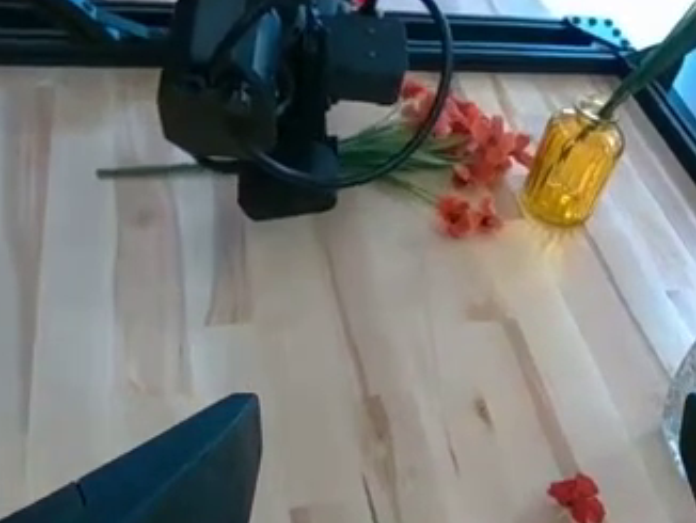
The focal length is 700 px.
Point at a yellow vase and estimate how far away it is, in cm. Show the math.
Location: (581, 148)
Edge pixels: (546, 223), (600, 102)
Size in the image = √((600 - 546)² + (223 - 102)²) = 133 px
Real size ≈ 10.0 cm
Depth = focal length × real size / size in the image = 700 × 10.0 / 133 = 52.6 cm
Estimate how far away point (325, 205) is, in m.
0.437
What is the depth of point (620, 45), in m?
0.729
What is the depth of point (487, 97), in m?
0.656
